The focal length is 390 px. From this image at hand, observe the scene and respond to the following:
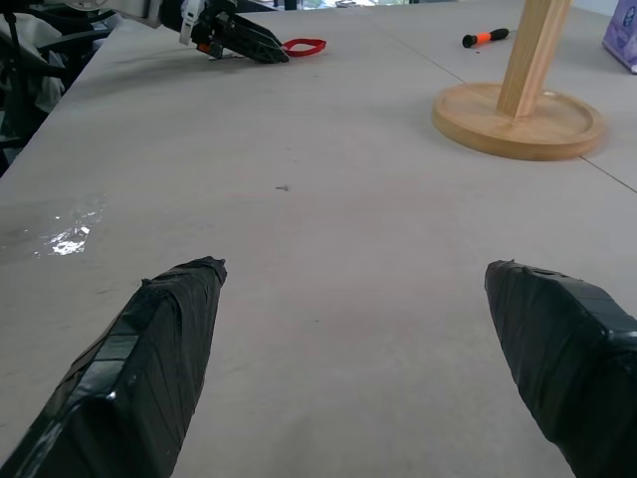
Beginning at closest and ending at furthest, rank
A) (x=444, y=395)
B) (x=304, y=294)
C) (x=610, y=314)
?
(x=610, y=314), (x=444, y=395), (x=304, y=294)

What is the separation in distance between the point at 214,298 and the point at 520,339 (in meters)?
0.070

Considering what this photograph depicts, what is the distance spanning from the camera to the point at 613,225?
0.214m

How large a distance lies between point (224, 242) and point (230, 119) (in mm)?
160

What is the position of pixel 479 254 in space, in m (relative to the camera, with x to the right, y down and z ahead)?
(0.085, 0.008, 0.199)

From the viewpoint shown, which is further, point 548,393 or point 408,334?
point 408,334

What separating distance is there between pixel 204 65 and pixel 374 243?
35.9 cm

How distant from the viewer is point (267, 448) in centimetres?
12.9

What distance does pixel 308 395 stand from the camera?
0.472 feet

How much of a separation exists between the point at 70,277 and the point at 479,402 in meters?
0.194

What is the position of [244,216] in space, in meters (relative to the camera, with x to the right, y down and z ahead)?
(-0.039, -0.013, 0.229)

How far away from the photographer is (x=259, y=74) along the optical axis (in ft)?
1.394

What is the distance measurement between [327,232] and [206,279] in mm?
130

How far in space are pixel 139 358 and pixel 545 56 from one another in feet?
1.034

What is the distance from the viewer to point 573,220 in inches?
8.59

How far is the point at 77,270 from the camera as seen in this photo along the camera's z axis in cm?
20.0

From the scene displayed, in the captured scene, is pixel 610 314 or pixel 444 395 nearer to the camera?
pixel 610 314

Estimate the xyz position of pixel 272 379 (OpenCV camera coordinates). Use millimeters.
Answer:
(-15, 53, 149)

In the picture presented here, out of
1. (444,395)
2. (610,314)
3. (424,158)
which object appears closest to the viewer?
(610,314)

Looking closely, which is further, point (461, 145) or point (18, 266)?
point (461, 145)

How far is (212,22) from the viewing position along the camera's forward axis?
0.415m

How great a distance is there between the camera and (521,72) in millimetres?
275

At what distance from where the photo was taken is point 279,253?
0.204 metres
